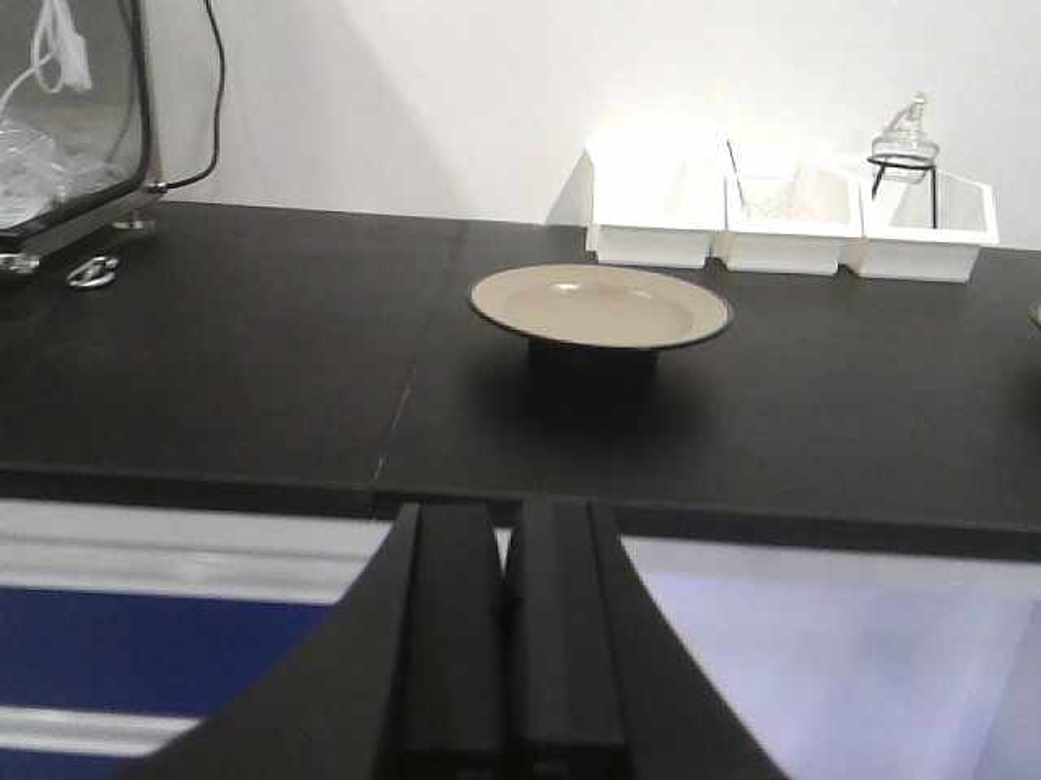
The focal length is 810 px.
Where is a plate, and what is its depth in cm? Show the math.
Location: (609, 307)
Opposite edges: (470, 291), (729, 320)
Size in the image = √((729 − 470)² + (320 − 291)²) = 261 px
Actual size ≈ 21.8 cm
Distance from the camera = focal length × actual size / size in the image = 810 × 21.8 / 261 = 67.7 cm
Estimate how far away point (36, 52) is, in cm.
81.5
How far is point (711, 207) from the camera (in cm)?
96.5
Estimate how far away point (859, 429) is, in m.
0.595
